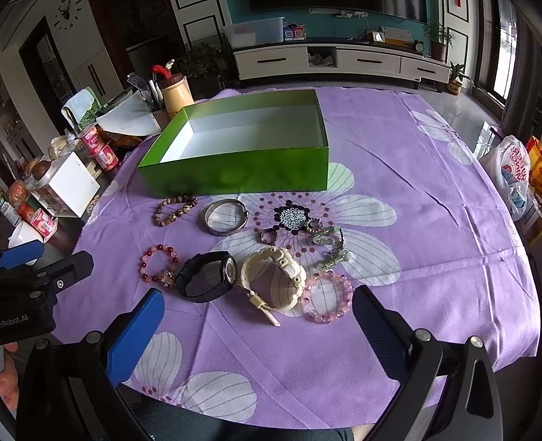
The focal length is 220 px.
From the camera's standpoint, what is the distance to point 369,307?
0.09 metres

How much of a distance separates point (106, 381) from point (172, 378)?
18.8 cm

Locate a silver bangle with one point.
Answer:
(225, 217)

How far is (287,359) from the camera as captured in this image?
184mm

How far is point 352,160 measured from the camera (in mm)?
339

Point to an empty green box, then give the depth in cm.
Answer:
[241,171], 28.8 cm

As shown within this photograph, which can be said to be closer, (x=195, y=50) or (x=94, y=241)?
(x=94, y=241)

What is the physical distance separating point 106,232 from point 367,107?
61.3 centimetres

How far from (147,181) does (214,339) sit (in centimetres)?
25.5

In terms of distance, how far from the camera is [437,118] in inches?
16.17

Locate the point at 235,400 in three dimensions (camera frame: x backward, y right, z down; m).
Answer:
(-0.160, -0.031, 0.170)

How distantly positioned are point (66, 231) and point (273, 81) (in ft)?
6.26

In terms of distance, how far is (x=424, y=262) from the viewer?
0.719ft

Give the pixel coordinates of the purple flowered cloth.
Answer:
(426, 242)

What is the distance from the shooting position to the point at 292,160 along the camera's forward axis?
26.7cm

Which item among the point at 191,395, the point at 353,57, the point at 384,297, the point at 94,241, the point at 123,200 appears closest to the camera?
the point at 191,395

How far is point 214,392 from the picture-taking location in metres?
0.17

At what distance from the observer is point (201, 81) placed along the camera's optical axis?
1520 mm

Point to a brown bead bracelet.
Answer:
[174,210]

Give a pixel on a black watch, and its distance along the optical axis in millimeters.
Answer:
(206, 275), 252 millimeters

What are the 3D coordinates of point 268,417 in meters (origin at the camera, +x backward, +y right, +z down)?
(-0.147, 0.001, 0.181)

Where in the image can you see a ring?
(268, 236)

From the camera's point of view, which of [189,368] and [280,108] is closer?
[189,368]
